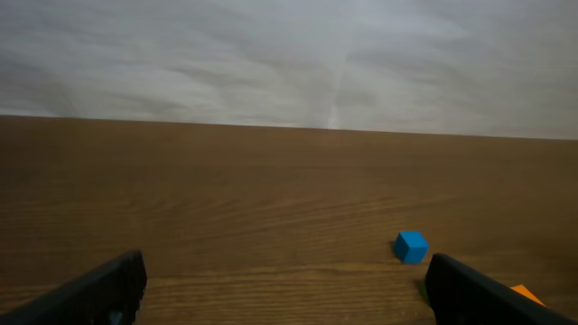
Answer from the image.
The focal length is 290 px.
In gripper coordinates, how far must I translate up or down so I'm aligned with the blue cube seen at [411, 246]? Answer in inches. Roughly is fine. It's 6 in down in the gripper's frame.
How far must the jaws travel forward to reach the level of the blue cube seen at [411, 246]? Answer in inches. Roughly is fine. 8 in more.
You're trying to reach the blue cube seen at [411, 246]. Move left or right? Should be right.
